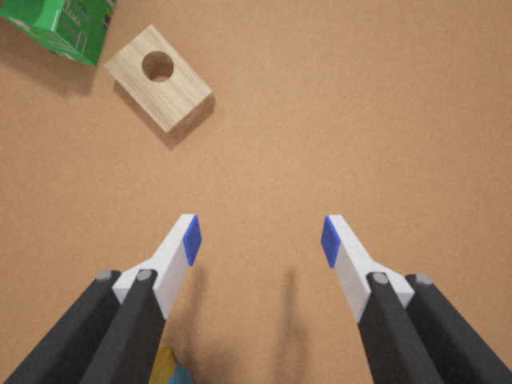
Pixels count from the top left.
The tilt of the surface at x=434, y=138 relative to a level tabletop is 0°.
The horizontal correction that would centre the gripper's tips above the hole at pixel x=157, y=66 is 14.1 cm.
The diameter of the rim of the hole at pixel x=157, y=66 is 2.5 cm.
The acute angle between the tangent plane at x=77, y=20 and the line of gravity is 0°.
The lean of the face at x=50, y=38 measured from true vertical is 0°.
